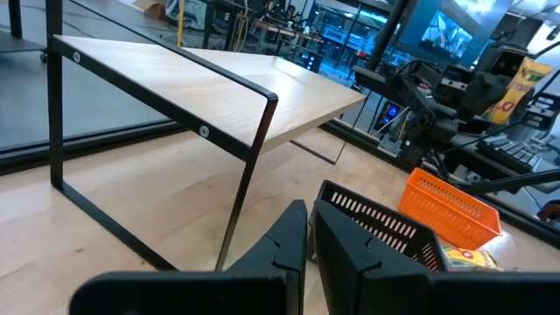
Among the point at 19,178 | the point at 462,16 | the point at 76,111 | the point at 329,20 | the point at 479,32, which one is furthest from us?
the point at 329,20

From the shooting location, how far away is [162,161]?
384 mm

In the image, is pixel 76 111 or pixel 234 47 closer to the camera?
pixel 76 111

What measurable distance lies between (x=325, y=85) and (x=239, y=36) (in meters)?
3.572

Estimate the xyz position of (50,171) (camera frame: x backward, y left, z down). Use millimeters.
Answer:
(-279, 231, 11)

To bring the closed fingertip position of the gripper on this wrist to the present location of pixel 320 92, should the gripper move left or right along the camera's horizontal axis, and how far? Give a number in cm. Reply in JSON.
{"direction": "right", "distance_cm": 4.3}

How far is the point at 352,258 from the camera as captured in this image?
65 mm

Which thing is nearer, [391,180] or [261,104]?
[261,104]

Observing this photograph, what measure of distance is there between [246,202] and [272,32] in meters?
3.905

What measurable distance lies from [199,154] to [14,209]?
0.732 feet

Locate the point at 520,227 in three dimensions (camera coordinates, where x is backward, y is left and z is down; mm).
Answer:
(-613, -521, 146)

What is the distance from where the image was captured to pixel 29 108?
1716mm

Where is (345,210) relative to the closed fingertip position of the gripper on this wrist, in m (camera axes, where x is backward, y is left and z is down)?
(-0.270, -0.074, 0.048)

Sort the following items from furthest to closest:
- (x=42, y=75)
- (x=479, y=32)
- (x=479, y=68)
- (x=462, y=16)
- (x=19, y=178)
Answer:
(x=42, y=75) > (x=479, y=32) > (x=462, y=16) > (x=479, y=68) > (x=19, y=178)

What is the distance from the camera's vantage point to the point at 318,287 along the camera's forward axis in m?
0.287

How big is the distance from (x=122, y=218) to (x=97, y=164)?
96 mm

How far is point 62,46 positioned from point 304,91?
0.812 feet

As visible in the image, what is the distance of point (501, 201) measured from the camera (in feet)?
2.190

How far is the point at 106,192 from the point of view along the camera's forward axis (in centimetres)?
30.1

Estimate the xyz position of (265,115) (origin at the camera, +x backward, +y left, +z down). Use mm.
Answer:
(-161, 9, -26)

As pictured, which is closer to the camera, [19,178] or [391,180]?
[19,178]

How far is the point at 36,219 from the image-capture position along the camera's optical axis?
0.247 m

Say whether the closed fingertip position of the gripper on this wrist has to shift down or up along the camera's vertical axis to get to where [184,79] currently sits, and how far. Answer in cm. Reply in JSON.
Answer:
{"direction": "up", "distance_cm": 8.7}

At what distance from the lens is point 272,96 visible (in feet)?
0.521

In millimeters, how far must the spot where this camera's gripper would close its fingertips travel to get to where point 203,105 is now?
128

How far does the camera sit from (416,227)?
361 millimetres

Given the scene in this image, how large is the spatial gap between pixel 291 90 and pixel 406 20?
87.0 cm
